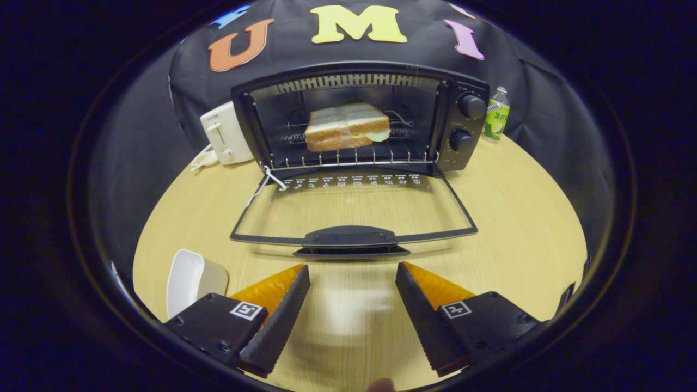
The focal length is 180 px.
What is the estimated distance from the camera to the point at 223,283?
13.7 centimetres

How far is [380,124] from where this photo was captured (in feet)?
0.69

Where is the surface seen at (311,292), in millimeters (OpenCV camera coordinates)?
(-42, 107, 147)

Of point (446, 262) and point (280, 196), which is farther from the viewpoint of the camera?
point (280, 196)

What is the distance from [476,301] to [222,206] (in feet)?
1.15

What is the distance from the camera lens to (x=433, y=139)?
211mm

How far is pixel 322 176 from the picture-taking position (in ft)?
0.89

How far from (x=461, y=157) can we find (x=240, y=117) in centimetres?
32.6

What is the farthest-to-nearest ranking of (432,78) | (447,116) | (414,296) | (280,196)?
1. (280,196)
2. (447,116)
3. (432,78)
4. (414,296)

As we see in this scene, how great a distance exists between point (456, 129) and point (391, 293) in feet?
0.80

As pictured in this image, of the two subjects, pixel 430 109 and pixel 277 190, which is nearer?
pixel 430 109

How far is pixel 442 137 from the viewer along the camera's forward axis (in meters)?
0.21

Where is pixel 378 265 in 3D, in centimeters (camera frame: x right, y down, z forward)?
(2.7, 8.1, 17.3)

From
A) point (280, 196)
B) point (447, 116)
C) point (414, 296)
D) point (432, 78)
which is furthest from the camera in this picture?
point (280, 196)

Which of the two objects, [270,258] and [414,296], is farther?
[270,258]

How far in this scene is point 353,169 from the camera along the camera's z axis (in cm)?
25.1

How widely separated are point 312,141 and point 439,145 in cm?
17.5

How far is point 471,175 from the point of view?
0.886ft

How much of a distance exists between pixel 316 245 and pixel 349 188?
0.12 m

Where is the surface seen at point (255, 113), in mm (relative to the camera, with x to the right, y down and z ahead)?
(-131, -130, 178)

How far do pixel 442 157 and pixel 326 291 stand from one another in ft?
0.82

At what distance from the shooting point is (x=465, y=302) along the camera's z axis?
0.205 feet

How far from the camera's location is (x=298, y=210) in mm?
224
